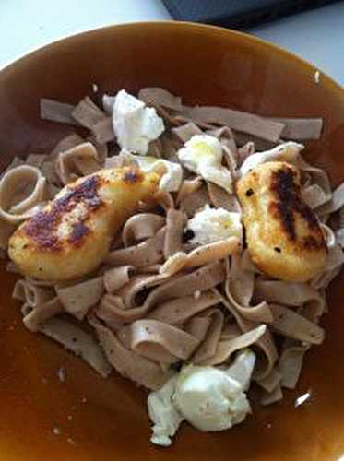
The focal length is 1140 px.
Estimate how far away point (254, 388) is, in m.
0.621
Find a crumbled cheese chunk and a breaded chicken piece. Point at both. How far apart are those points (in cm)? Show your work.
Crumbled cheese chunk: at (133, 122), depth ≈ 66.3 cm
Breaded chicken piece: at (78, 224), depth ≈ 61.0 cm
Offset across the image ≈ 6.6 cm
Depth offset = 66.3 − 61.0 = 5.3 cm
Total distance = √(offset across the image² + depth offset²) = √(6.6² + 5.3²) = 8.5 cm
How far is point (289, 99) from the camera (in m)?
0.690
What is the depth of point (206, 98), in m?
0.699
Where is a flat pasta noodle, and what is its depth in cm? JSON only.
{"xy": [236, 121], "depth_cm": 69.2}
